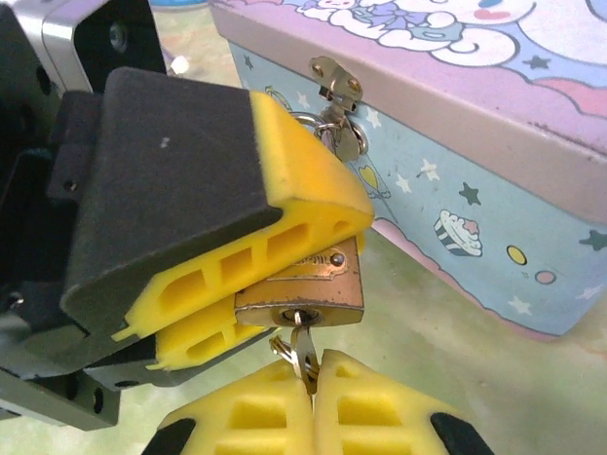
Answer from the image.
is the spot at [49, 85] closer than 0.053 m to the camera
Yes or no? No.
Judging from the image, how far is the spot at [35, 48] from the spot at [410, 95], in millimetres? Approx. 109 mm.
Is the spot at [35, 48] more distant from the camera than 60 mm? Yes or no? Yes.
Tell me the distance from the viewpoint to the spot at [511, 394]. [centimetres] Approx. 11.8 cm.
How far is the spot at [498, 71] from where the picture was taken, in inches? Approx. 3.6 in.
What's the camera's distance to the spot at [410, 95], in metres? Approx. 0.100 m.
